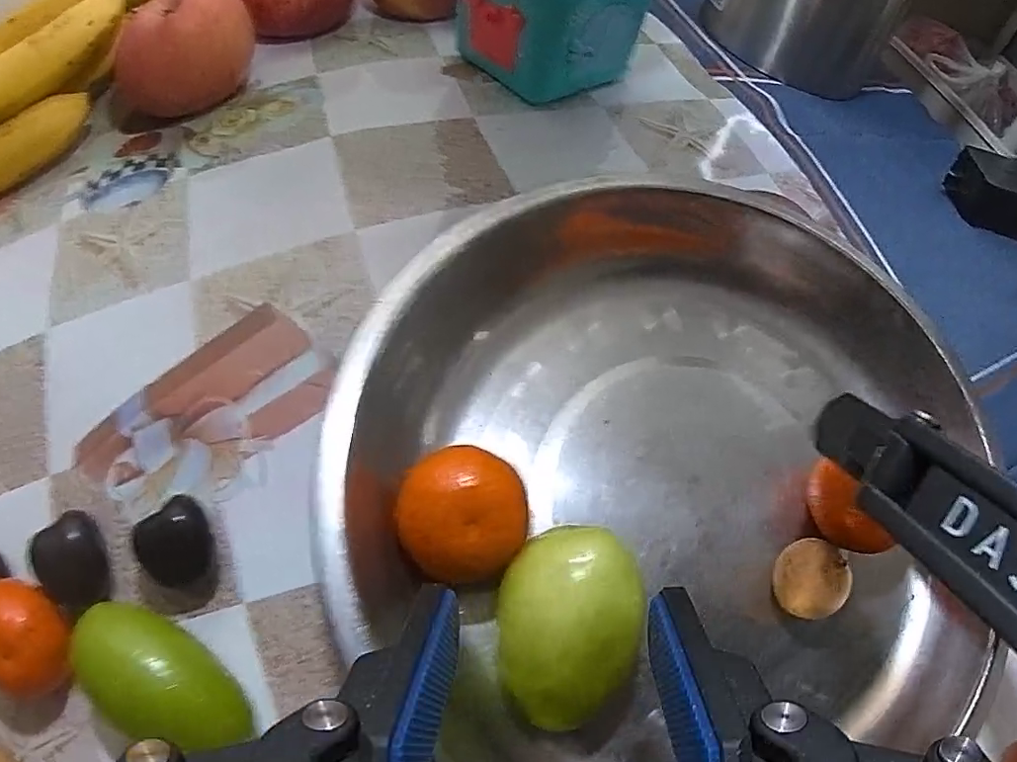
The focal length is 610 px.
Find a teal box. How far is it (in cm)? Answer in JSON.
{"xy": [556, 12], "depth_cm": 20.7}
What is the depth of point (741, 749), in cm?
6.9
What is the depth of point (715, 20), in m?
0.316
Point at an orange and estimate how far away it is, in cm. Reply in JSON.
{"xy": [462, 511], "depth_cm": 14.8}
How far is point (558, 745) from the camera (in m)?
0.153
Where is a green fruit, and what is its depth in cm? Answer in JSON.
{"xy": [568, 625], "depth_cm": 13.8}
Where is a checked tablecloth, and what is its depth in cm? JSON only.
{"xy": [72, 298], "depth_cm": 17.8}
